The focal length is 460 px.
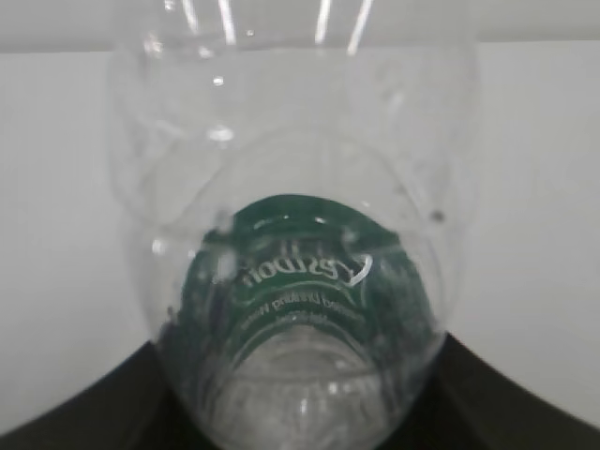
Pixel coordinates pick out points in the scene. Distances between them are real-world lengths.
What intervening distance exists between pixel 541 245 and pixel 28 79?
38.0 cm

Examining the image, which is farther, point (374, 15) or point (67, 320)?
point (374, 15)

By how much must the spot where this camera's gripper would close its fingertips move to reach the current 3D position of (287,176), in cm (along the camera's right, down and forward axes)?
(-0.8, -4.5, 15.7)

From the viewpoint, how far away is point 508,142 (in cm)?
26.6

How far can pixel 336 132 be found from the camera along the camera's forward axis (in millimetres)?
303

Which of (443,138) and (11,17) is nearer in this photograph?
(443,138)

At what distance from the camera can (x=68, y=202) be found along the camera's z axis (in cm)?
24.6

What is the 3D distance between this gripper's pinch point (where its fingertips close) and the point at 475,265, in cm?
10.8

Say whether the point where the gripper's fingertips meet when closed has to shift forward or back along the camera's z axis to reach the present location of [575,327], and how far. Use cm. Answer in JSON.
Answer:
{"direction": "forward", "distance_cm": 5.0}

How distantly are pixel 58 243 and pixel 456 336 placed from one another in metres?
0.184

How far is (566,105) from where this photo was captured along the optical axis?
29.3 centimetres

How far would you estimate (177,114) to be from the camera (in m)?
0.325

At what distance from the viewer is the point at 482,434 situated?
0.200 ft

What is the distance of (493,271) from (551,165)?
0.292 ft

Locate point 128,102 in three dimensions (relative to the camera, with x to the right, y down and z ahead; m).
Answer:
(-0.126, -0.077, 0.336)

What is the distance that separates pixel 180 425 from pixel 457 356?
0.051 meters

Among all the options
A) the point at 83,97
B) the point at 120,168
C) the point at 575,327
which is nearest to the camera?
the point at 575,327

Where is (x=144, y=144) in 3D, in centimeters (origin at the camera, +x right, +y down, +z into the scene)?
(-10.1, -4.1, 29.6)

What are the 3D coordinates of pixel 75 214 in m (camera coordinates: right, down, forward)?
(-0.117, 0.003, 0.239)

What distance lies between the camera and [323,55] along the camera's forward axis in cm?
38.5

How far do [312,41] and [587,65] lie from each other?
0.212 meters

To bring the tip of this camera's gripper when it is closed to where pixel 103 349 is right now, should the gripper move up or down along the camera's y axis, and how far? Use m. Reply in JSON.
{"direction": "down", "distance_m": 0.028}

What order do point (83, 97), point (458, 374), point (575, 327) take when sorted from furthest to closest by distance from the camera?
point (83, 97), point (575, 327), point (458, 374)

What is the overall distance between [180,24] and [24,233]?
249mm

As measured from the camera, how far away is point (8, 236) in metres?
0.228

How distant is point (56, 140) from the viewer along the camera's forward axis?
0.296 metres

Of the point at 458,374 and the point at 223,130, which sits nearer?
the point at 458,374
